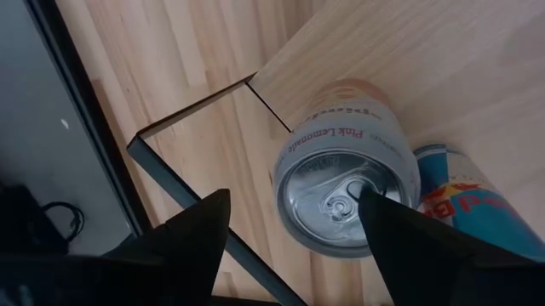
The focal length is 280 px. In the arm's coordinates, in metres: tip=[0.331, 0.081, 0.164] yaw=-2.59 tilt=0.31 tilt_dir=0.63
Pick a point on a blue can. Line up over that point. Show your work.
Blue can: pixel (465, 208)
Where the gripper would land: (305, 191)
Gap right in the picture ≈ 0.075 m
Gap up in the picture ≈ -0.018 m
Picture right, in the arm's axes = (cos(yaw), sin(yaw)) = (cos(-2.59), sin(-2.59)) = (-0.852, -0.524)
Picture up, in the arm's axes = (-sin(yaw), cos(yaw)) = (0.524, -0.852)
Move = gap right · picture right + gap up · picture up = 0.075 · (-0.852, -0.524) + (-0.018) · (0.524, -0.852) = (-0.073, -0.024) m
New position = tip + move = (0.331, 0.081) + (-0.073, -0.024) = (0.258, 0.057) m
Length of the move = √((-0.073)² + (-0.024)²) = 0.077 m
Lined up before moving (within 0.02 m)? 0.077 ≥ 0.02, so no
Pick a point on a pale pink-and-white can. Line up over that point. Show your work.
Pale pink-and-white can: pixel (346, 200)
Where the gripper would land: (305, 191)
Gap right in the picture ≈ 0.017 m
Gap up in the picture ≈ -0.002 m
Picture right, in the arm's axes = (cos(yaw), sin(yaw)) = (cos(-2.59), sin(-2.59)) = (-0.852, -0.524)
Picture up, in the arm's axes = (-sin(yaw), cos(yaw)) = (0.524, -0.852)
Move = gap right · picture right + gap up · picture up = 0.017 · (-0.852, -0.524) + (-0.002) · (0.524, -0.852) = (-0.016, -0.007) m
New position = tip + move = (0.331, 0.081) + (-0.016, -0.007) = (0.315, 0.074) m
Length of the move = √((-0.016)² + (-0.007)²) = 0.017 m
Lined up before moving (within 0.02 m)? 0.017 < 0.02, so yes
